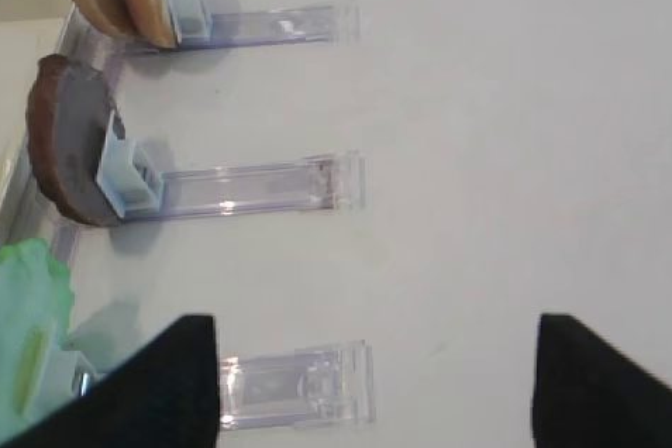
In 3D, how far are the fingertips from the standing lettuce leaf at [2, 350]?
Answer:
About 0.21 meters.
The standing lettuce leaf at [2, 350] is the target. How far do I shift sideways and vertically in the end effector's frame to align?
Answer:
0.14 meters left, 0.08 meters down.
